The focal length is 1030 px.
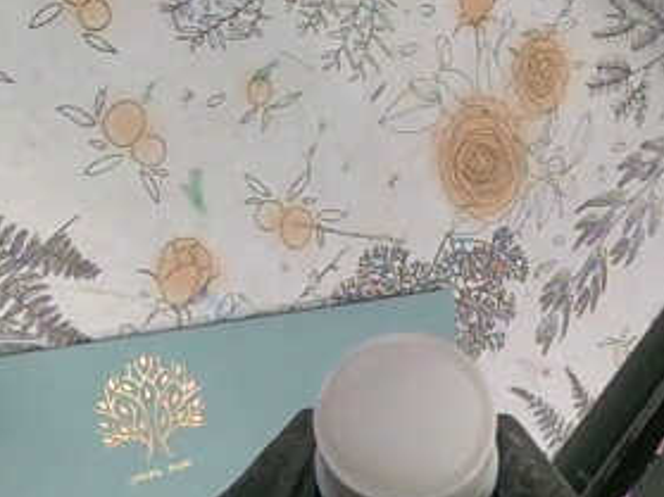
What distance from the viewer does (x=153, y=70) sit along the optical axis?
0.290 m

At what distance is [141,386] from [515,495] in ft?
0.649

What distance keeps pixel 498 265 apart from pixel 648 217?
8.1cm

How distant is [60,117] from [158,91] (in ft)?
0.093

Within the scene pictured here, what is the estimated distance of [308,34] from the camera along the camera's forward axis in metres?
0.316

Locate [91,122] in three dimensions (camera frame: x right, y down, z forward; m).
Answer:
(-0.063, -0.033, 0.281)

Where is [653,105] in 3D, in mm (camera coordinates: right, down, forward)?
(128, -57, 401)

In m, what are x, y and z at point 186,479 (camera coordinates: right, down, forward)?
(-0.041, 0.067, 0.297)

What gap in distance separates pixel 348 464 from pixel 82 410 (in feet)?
0.620

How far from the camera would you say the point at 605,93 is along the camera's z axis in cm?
38.6

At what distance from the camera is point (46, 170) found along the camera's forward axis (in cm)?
27.5

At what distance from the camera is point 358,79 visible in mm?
326

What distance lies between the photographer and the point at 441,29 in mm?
343

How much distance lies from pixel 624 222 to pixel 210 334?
0.180 metres

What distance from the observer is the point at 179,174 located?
29.5cm

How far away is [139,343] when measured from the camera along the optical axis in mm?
289

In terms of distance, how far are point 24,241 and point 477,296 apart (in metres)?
0.155

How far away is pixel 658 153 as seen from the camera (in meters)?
0.403
